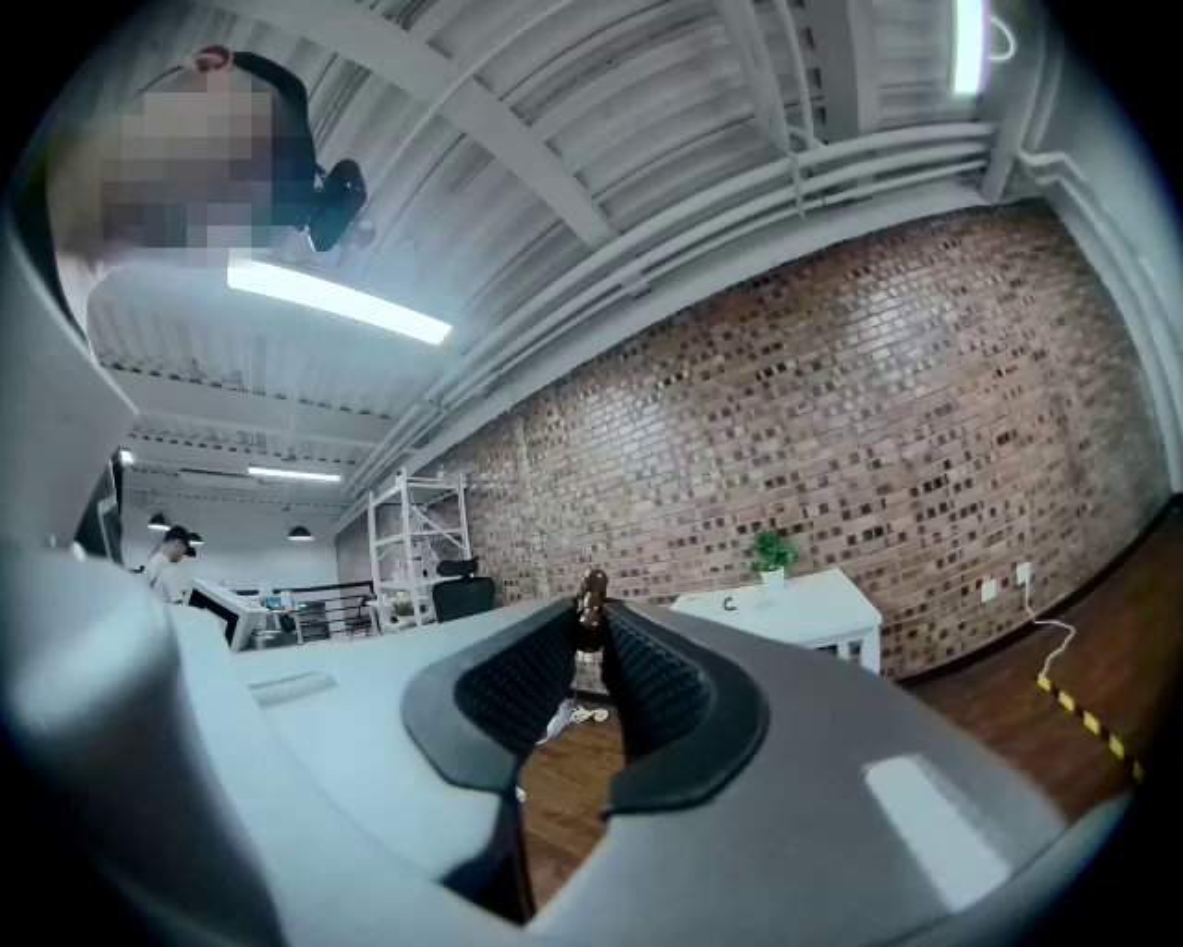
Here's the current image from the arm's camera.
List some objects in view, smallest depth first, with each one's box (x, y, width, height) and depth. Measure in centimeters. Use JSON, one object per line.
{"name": "green potted plant", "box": [752, 529, 45, 59], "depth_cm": 105.4}
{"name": "black office chair", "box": [433, 557, 62, 64], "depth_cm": 183.9}

